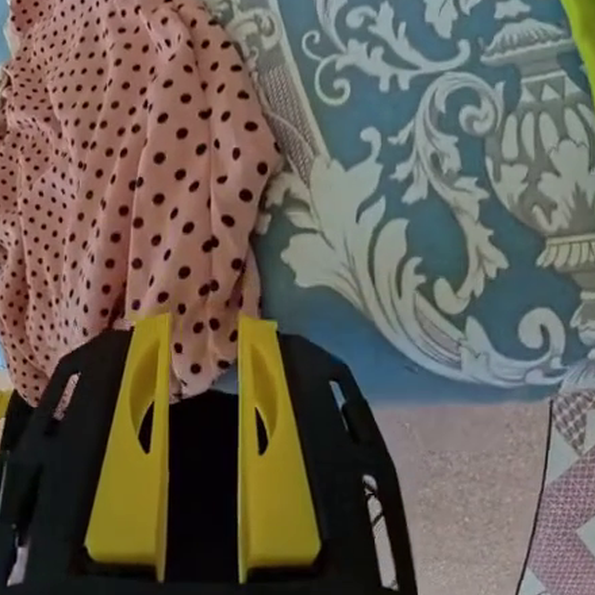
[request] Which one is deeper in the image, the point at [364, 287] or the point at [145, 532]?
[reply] the point at [364, 287]
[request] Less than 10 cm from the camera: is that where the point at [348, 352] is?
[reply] no
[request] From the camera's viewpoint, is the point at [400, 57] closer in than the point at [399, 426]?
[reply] yes
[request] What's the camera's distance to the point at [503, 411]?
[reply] 58.6 cm
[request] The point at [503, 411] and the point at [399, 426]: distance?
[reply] 19.0 cm
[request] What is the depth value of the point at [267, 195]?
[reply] 18.9 cm
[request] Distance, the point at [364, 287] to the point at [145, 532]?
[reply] 13.3 cm
